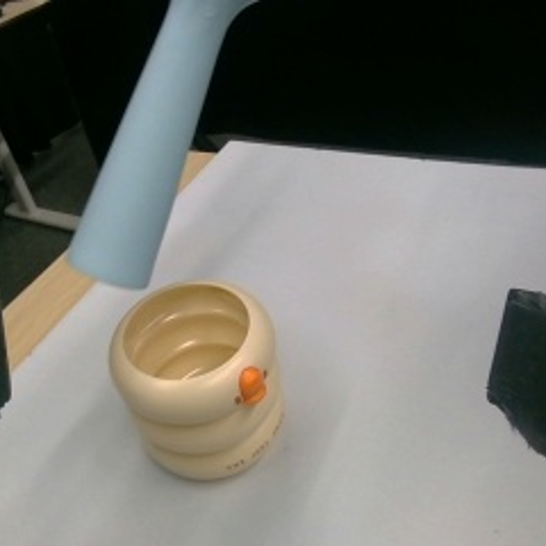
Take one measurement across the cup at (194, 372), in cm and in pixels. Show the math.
Physical span: about 12.6 cm
Endpoints: (183, 283), (209, 479)
Apparent span = sqrt((209 - 183)^2 + (479 - 283)^2) = 198 px
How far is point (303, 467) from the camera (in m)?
0.321
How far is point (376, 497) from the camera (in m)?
0.298
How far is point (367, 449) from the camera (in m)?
0.322
